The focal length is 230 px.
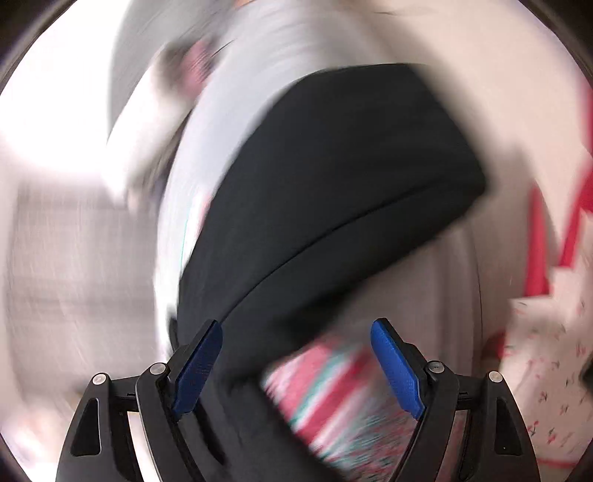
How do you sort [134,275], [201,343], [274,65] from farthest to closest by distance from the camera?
[134,275], [274,65], [201,343]

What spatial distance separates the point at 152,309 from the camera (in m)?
2.066

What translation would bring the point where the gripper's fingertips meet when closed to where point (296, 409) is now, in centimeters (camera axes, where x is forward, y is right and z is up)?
(1.6, -0.2, -7.7)

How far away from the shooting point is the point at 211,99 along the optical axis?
502 mm

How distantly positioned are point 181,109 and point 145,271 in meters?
1.990

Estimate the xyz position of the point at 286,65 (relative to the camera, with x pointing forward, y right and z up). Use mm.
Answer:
(213, -15, 250)

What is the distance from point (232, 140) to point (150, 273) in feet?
7.987

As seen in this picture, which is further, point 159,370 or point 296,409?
point 296,409

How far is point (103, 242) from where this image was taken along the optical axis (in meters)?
1.830

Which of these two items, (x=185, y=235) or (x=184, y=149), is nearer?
(x=185, y=235)

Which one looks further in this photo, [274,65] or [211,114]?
[211,114]

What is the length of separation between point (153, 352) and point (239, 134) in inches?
99.26

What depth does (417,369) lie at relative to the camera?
0.229 feet

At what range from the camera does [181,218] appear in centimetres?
61.0

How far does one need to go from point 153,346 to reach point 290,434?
8.292 ft

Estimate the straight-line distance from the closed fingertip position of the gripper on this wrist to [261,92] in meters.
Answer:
0.291

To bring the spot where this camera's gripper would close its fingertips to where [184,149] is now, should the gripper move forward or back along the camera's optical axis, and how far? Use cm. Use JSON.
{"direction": "forward", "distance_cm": 62.2}

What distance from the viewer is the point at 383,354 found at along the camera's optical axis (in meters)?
0.095

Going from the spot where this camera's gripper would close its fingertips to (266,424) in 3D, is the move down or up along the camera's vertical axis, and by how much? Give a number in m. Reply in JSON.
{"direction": "down", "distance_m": 0.099}

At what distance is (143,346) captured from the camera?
189.3 centimetres

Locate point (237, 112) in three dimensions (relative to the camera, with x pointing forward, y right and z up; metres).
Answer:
(0.306, -0.099, 0.240)

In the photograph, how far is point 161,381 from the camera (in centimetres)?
6.2

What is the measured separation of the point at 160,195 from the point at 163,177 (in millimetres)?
225

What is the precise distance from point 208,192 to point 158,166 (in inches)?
39.49

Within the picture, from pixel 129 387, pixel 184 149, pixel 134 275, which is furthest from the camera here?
pixel 134 275

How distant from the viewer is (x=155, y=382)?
6.0 centimetres

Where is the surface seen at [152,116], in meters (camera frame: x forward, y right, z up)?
(0.743, -0.681, 0.669)
